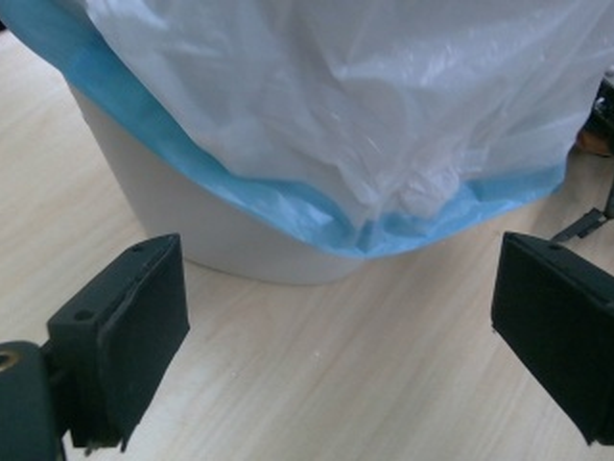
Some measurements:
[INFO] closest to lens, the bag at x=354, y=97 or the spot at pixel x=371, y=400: The bag at x=354, y=97.
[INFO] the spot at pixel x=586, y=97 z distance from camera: 5.8 inches.
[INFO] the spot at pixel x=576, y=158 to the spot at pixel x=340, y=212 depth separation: 9.1 inches.
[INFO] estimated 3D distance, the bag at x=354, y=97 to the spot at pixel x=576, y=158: 14.4 inches.
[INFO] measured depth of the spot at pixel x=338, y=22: 4.0 inches.
